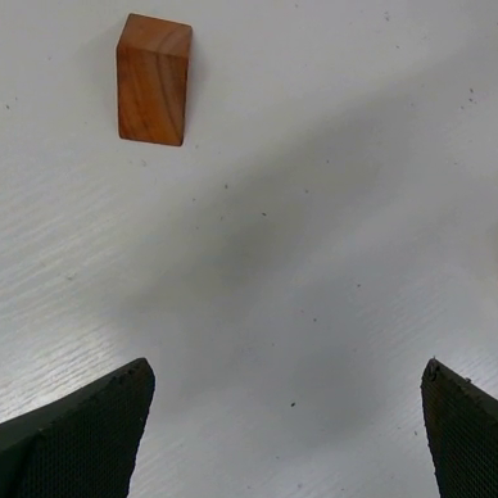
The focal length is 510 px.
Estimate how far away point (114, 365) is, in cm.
24.0
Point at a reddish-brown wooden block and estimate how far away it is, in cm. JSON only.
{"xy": [154, 46], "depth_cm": 21.5}
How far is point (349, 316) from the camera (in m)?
0.267
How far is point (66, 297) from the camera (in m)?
0.234
